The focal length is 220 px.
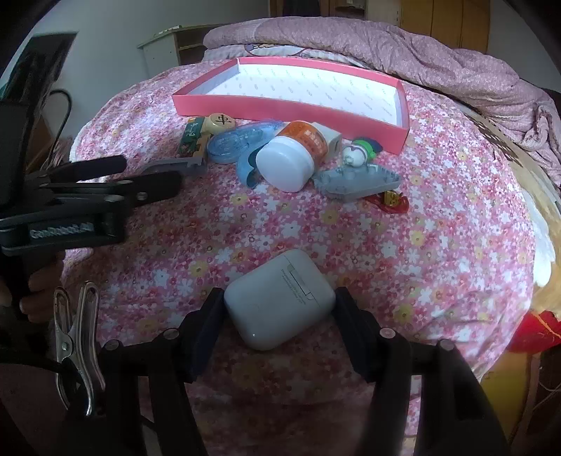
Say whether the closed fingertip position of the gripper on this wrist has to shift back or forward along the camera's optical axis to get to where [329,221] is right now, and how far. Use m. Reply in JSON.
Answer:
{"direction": "forward", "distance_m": 0.020}

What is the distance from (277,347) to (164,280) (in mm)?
87

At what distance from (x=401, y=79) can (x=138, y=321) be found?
34.58 inches

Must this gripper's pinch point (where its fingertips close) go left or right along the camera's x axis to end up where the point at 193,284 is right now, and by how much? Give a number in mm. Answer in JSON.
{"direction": "left", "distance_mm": 58}

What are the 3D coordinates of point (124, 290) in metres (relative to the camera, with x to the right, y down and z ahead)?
(-0.116, 0.040, 0.126)

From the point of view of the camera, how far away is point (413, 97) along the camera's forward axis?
0.237m

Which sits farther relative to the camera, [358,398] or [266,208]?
[266,208]

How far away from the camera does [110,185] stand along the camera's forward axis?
78 mm

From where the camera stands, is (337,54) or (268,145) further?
(337,54)

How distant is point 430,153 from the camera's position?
0.184 m

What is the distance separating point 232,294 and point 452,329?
0.459 feet

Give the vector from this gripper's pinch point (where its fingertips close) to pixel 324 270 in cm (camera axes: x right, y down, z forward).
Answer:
(2.6, -1.5, 0.2)

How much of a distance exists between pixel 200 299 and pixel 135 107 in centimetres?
35.6

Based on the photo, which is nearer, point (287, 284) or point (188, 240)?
point (287, 284)

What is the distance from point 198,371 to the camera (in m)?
0.063

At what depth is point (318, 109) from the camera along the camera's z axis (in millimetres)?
174

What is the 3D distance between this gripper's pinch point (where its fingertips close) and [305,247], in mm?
35

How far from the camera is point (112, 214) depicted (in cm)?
7.0

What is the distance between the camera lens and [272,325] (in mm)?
96

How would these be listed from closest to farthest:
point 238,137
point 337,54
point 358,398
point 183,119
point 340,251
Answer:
point 358,398, point 340,251, point 238,137, point 183,119, point 337,54

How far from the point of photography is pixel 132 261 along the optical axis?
0.138 meters

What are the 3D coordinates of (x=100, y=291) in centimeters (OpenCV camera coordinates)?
(-14.6, 4.5, 12.4)

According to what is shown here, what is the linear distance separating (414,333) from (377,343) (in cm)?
6.2

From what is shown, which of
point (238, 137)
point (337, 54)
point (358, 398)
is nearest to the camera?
point (358, 398)

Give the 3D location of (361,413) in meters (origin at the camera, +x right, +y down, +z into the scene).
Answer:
(0.043, 0.095, 0.081)

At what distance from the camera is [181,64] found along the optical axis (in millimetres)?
1004

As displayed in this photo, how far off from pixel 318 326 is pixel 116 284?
0.150 m
